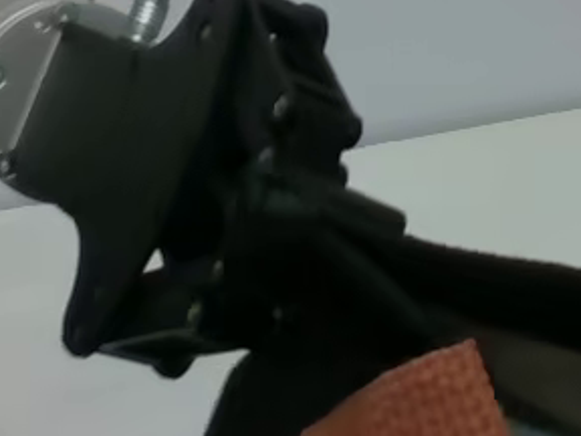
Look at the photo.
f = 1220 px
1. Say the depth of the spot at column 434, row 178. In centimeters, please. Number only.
79.1
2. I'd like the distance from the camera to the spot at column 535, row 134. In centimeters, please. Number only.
83.3
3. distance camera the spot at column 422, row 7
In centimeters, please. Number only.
82.2
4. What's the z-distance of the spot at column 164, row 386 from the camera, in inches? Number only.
24.8
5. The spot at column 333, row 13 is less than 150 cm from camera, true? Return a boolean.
true
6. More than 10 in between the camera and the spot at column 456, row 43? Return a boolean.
true
